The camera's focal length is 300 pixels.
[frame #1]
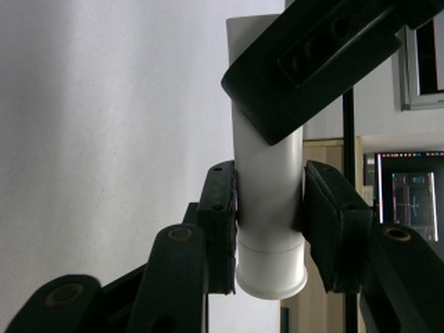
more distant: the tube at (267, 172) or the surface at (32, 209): The surface at (32, 209)
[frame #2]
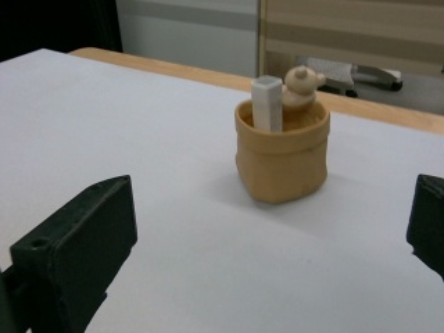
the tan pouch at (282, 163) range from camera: 23.0 cm
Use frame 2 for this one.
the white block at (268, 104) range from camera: 22.6 cm
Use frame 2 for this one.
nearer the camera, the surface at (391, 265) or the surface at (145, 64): The surface at (391, 265)
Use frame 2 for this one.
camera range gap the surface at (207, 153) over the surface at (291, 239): 9.6 cm
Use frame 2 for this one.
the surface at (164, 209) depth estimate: 26.6 cm
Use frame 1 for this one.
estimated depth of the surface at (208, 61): 24.6 cm
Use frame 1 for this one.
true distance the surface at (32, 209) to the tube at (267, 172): 8.8 cm
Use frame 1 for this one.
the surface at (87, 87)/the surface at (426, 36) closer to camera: The surface at (87, 87)
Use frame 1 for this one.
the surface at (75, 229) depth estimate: 13.1 cm
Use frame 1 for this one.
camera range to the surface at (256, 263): 9.4 cm
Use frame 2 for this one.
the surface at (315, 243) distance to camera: 22.8 cm
